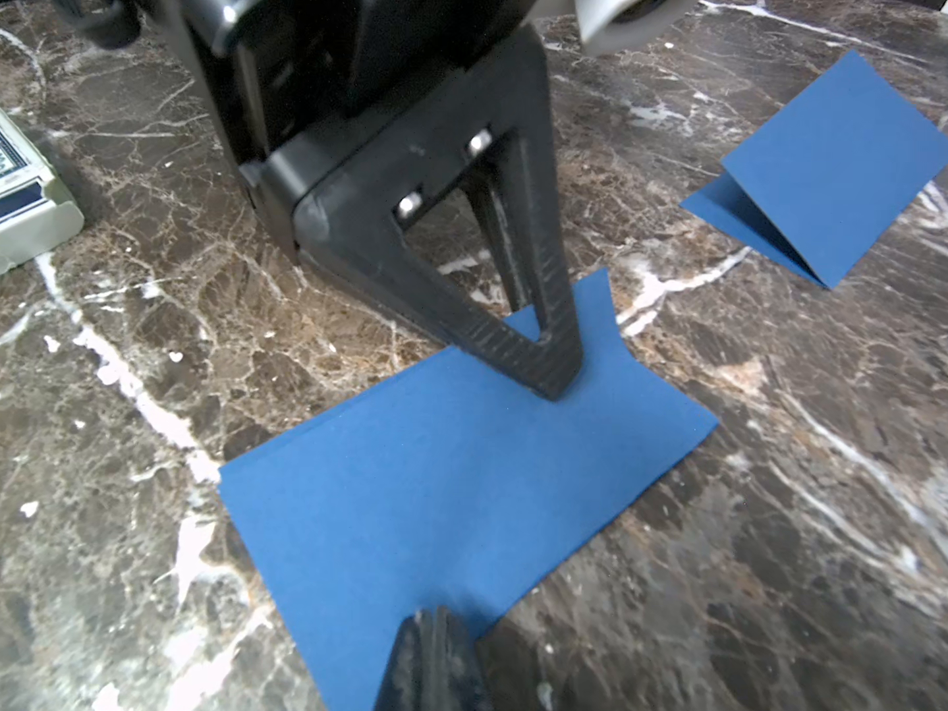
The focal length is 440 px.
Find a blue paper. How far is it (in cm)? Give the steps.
Pixel: (429, 495)
Opposite edges: (278, 609), (684, 395)
Size in the image = sqrt((684 - 278)^2 + (609 - 395)^2) = 459 px
Physical size: about 12.4 cm
Depth = focal length * physical size / size in the image = 440 * 12.4 / 459 = 11.9 cm
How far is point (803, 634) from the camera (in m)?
0.102
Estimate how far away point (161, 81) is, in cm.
25.6
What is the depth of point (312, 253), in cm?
9.4
